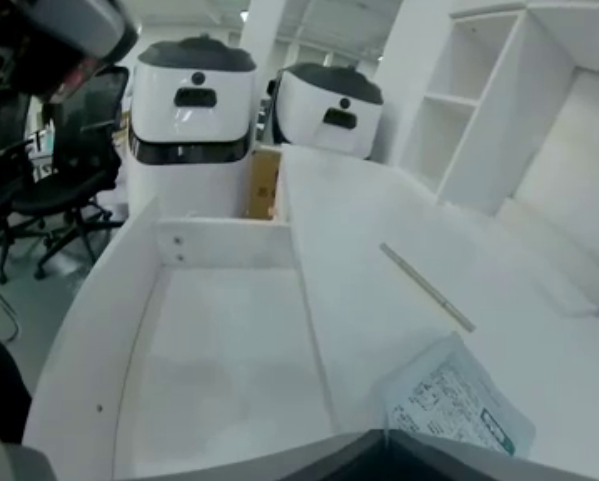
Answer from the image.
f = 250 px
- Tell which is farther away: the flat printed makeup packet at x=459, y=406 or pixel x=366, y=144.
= pixel x=366, y=144
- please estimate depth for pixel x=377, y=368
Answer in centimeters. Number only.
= 15.9
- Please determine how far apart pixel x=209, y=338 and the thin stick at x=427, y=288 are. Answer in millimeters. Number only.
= 283
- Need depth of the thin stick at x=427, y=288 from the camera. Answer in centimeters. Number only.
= 25.0
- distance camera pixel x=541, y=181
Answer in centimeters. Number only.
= 47.7
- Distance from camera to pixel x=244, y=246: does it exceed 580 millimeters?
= Nope
